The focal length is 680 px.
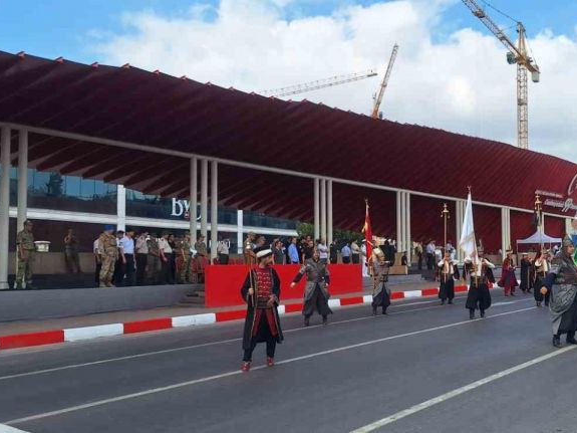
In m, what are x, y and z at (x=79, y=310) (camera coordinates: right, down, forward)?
(-5.28, 2.39, 17.23)

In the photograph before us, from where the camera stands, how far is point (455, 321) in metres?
14.8

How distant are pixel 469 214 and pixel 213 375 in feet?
30.6

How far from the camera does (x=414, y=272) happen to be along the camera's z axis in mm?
32898

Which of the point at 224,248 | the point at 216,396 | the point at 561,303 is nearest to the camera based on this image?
the point at 216,396

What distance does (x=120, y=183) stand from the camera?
27616 mm

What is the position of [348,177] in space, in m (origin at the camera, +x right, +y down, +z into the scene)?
(2.62, -1.70, 29.68)

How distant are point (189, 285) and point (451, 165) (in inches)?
688

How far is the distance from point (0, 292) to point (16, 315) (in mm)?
654

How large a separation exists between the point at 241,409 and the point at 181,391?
1.24 metres

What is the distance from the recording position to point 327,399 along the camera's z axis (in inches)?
282

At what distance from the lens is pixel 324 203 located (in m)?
29.1

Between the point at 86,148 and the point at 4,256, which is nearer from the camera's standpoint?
the point at 4,256

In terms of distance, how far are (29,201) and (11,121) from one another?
27158 mm

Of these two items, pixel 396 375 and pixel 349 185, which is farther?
pixel 349 185

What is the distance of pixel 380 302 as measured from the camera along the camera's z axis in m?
17.0

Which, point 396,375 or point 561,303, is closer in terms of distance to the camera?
point 396,375

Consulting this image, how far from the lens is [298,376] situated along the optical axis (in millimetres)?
8586

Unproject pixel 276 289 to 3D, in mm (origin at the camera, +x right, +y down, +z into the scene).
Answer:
(-169, 1026, 9546)

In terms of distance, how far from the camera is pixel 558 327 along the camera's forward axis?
10828 mm

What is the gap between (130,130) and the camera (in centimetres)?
2026

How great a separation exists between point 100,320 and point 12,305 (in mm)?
2028

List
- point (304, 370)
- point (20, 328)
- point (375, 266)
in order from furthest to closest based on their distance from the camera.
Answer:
point (375, 266)
point (20, 328)
point (304, 370)
